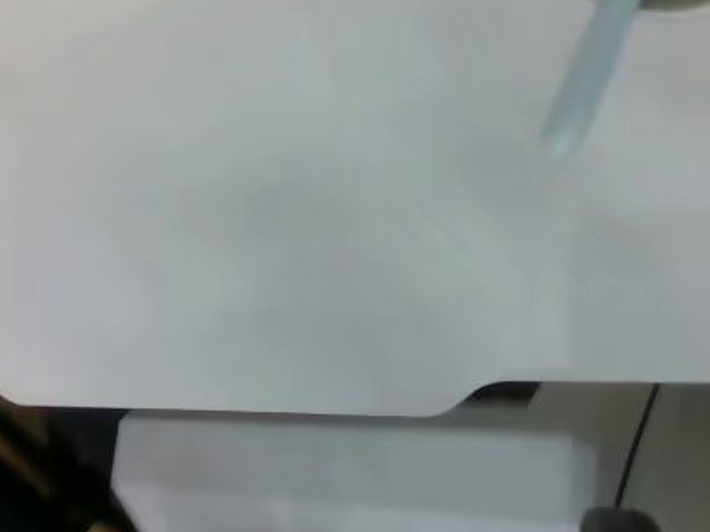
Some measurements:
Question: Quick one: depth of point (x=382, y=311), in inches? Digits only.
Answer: 21

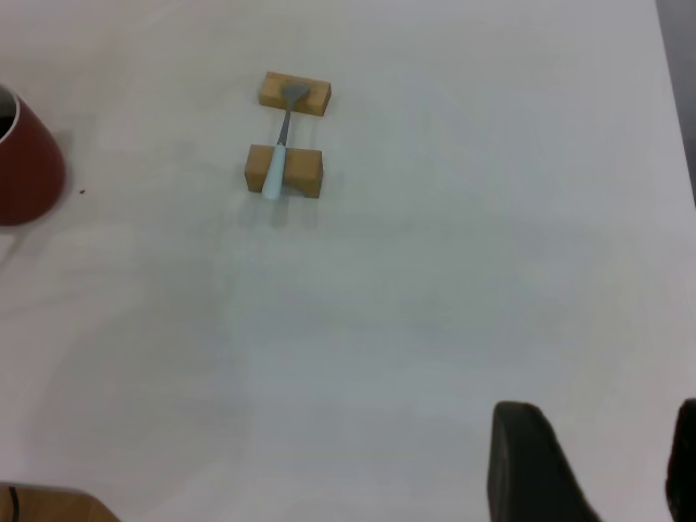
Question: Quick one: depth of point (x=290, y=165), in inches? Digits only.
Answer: 20

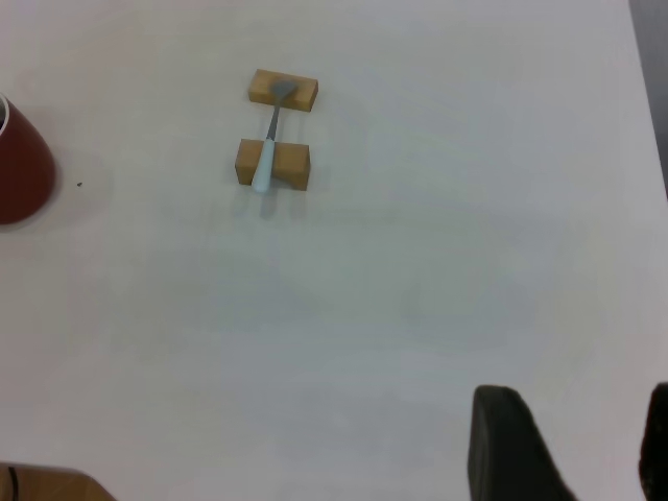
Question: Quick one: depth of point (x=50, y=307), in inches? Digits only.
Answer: 18

